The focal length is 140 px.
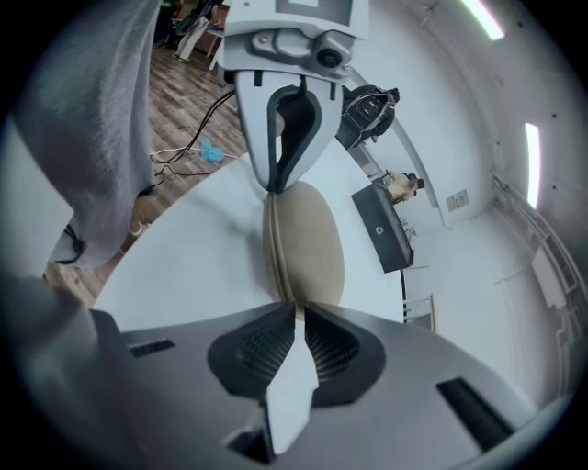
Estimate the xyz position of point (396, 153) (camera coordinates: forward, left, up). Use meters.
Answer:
(2.173, -1.920, 1.550)

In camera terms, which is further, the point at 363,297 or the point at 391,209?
the point at 391,209

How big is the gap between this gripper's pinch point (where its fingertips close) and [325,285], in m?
0.04

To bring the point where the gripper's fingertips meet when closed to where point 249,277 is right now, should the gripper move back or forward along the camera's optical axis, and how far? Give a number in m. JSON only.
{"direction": "forward", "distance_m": 0.025}

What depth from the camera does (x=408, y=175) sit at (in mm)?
2197

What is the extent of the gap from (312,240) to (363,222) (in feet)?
0.99

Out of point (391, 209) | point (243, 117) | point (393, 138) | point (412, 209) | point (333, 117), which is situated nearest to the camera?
point (243, 117)

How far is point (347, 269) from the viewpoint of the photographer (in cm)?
24.8

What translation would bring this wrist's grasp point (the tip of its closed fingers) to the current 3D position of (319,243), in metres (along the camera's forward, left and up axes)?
(0.028, -0.027, 0.042)

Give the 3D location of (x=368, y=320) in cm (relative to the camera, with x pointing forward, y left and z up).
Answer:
(7.0, -4.2, -5.3)

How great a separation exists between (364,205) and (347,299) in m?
0.27

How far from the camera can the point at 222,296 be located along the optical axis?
4.27 inches

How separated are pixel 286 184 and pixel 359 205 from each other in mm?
309

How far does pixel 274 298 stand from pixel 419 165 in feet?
11.31

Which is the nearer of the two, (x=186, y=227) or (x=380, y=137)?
(x=186, y=227)

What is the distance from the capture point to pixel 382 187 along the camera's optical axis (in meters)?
0.41

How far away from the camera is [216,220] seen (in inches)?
5.09

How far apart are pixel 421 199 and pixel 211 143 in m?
3.88

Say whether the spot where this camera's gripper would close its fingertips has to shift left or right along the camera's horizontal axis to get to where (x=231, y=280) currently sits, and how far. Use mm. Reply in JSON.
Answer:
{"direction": "left", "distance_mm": 56}

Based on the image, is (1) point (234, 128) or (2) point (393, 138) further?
(2) point (393, 138)

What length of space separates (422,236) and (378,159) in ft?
7.69

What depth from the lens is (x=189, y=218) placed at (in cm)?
11.2

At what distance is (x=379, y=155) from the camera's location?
2.34 metres

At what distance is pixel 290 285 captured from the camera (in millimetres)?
120

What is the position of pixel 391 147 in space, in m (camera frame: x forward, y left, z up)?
(2.133, -1.801, 1.650)

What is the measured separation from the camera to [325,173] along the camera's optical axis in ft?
1.11

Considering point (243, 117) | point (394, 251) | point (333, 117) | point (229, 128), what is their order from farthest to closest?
point (229, 128)
point (394, 251)
point (333, 117)
point (243, 117)
